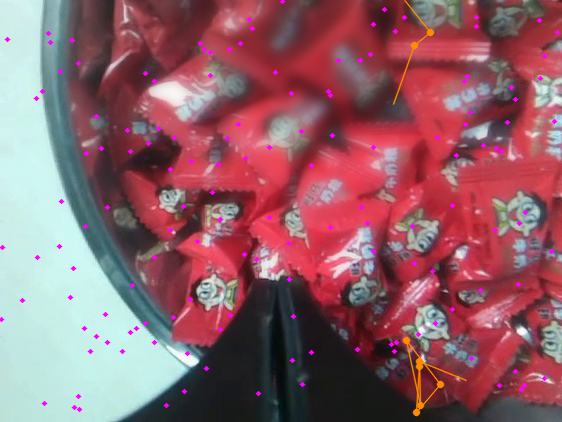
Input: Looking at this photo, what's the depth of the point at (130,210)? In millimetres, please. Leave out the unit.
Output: 157
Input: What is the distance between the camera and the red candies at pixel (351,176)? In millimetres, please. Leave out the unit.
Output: 146
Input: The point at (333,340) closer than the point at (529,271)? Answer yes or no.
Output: Yes.
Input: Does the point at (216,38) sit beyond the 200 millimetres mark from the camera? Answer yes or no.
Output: No.
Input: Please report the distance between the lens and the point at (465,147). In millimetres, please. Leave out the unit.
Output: 144
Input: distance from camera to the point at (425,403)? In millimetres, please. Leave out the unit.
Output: 147
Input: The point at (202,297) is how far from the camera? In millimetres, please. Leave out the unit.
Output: 152
